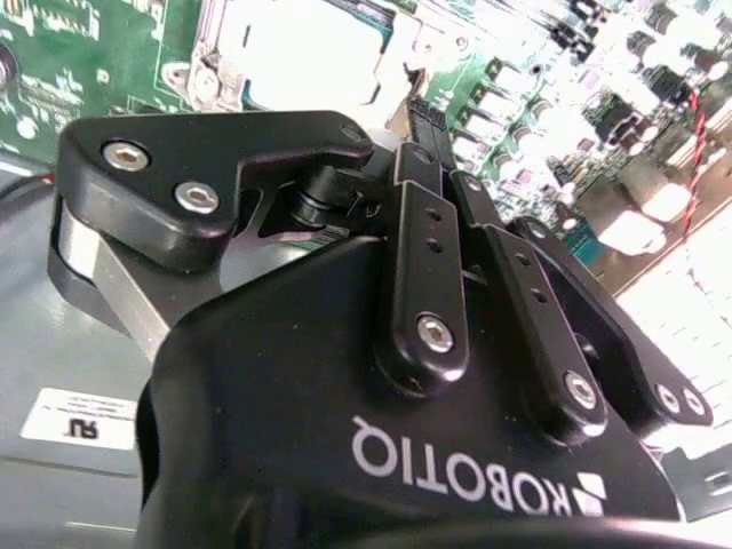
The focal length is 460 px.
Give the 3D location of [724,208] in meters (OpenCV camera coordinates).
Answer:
(0.142, -0.026, 0.178)

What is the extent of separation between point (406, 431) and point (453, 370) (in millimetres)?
11

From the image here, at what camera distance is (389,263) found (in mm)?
78

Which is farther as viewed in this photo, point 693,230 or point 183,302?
point 693,230

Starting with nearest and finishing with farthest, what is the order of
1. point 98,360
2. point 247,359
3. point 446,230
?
point 247,359, point 446,230, point 98,360

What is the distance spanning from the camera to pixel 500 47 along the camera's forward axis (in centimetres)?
16.7

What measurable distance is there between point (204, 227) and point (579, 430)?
2.44 inches

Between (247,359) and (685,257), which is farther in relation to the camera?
(685,257)

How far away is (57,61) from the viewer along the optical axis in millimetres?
168

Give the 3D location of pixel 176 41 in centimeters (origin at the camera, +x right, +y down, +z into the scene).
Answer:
(-6.9, -8.4, 16.4)

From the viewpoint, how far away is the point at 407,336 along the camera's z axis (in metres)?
0.062

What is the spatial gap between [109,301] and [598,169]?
0.668 ft

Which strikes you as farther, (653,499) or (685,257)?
(685,257)

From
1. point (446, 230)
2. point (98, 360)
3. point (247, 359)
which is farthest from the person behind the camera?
point (98, 360)

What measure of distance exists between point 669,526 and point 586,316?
0.144 ft

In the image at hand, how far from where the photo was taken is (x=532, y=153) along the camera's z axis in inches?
7.80

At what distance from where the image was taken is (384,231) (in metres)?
0.094

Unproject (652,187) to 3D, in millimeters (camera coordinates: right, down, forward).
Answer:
(119, -36, 187)

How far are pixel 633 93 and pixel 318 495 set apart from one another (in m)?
0.198

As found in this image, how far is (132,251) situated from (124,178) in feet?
0.037

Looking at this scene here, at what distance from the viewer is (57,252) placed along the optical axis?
0.080 m

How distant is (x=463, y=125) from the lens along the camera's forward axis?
0.184 m

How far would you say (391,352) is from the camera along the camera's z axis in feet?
0.201
